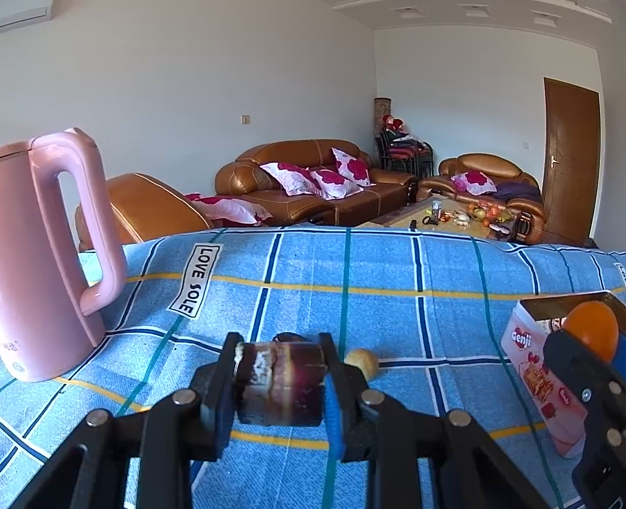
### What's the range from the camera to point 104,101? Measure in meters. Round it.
1.5

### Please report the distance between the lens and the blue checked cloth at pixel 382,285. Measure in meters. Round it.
0.3

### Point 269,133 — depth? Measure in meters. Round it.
2.7

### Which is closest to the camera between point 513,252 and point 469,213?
point 513,252

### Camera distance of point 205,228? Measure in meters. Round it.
1.0

